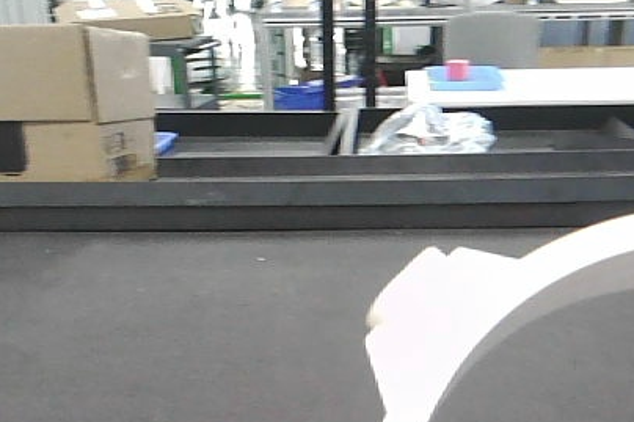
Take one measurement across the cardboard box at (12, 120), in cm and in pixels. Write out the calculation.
Real size ≈ 21.3 cm
Opposite edges: (11, 27), (13, 179)
Size in the image = √((13 − 11)² + (179 − 27)²) = 152 px
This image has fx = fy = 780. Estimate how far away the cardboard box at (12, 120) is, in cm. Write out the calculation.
Depth = focal length × real size / size in the image = 780 × 21.3 / 152 = 109.3 cm
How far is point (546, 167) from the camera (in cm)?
134.0
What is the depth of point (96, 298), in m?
0.948
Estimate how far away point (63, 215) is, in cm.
115.3
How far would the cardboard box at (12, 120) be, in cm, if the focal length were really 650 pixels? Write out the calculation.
Depth = focal length × real size / size in the image = 650 × 21.3 / 152 = 91.1 cm
